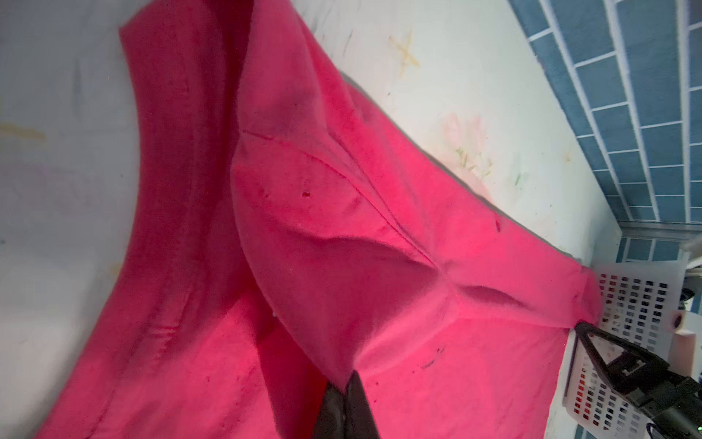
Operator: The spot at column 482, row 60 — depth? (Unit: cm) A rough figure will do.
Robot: 21 cm.
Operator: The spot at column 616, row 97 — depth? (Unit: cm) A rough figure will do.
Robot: 32 cm.
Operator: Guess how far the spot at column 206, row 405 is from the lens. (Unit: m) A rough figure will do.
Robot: 0.12 m.
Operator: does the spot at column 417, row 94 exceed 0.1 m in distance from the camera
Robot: Yes.
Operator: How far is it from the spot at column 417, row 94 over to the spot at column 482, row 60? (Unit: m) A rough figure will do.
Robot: 0.09 m.
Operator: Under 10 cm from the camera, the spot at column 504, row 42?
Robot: No.
